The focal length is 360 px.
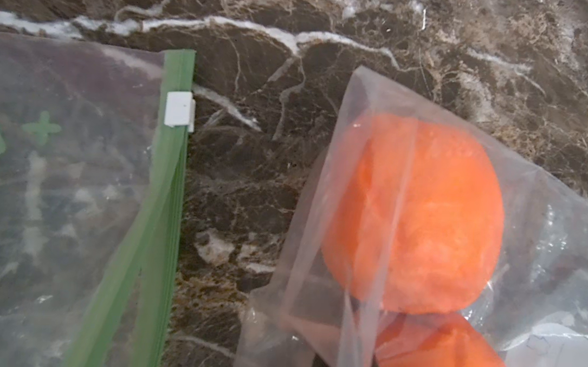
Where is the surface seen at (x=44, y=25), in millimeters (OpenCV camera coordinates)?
(-106, -65, 168)

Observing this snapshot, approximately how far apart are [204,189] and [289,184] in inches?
1.53

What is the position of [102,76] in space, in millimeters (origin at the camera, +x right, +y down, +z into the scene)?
(-83, -45, 170)

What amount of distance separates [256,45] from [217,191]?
7.1 cm

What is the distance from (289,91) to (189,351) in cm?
11.8

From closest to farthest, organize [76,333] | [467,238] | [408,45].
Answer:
1. [467,238]
2. [76,333]
3. [408,45]

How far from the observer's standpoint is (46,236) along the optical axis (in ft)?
0.531

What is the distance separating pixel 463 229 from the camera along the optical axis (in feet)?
0.392

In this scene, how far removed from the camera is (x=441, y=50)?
201 mm

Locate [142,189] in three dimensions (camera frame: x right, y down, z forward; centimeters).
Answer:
(-6.4, 0.2, 16.9)

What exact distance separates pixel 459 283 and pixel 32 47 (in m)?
0.193

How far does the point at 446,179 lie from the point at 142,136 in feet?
0.427

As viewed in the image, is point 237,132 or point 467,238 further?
point 237,132

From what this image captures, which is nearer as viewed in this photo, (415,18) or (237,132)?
(237,132)

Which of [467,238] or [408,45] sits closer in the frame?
[467,238]

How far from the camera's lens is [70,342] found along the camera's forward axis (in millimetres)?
160

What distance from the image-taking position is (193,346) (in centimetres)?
16.7

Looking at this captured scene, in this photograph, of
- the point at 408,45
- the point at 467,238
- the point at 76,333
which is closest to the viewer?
the point at 467,238

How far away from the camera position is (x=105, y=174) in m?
0.167

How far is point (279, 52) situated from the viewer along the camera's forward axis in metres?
0.184

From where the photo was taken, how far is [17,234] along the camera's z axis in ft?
0.526

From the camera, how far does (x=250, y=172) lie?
177 millimetres

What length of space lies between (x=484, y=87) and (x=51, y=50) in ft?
0.724
